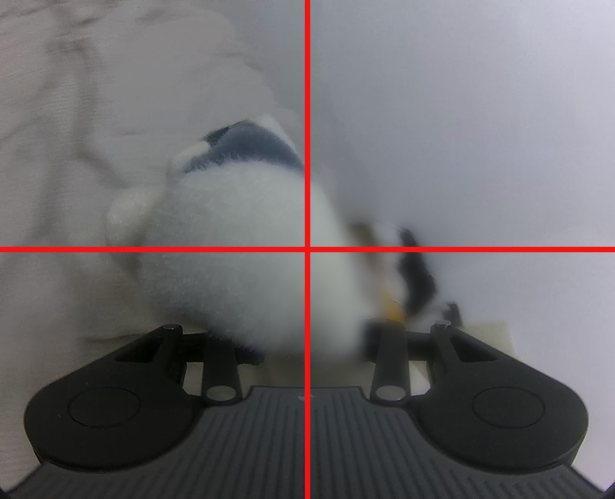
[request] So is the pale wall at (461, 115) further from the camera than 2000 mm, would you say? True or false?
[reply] false
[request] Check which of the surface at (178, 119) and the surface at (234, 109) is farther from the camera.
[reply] surface at (234, 109)
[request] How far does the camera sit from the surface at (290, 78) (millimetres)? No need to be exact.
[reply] 1102
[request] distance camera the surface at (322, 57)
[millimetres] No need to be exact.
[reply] 1025
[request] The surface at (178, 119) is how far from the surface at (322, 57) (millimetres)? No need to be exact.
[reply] 906
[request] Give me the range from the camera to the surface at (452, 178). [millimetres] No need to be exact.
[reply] 1197
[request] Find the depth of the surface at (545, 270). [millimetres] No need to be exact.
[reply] 1088
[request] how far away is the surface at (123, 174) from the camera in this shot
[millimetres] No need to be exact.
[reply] 265
